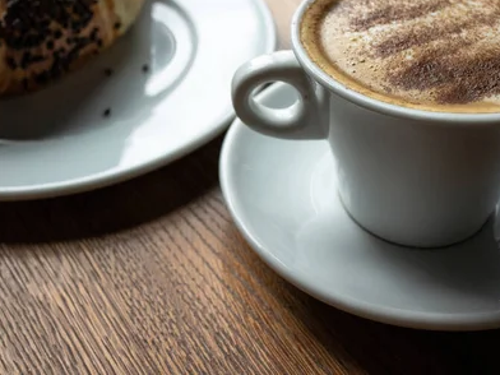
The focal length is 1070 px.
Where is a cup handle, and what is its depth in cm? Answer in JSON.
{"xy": [272, 116], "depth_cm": 38.0}
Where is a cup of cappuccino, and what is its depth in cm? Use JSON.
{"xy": [424, 91], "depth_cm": 33.6}
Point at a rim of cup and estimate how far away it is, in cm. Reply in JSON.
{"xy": [441, 115], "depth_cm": 32.0}
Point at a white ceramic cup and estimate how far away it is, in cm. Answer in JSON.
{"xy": [403, 142], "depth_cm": 33.7}
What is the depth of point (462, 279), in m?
0.350
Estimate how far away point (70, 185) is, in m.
0.386
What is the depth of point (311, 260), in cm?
35.5
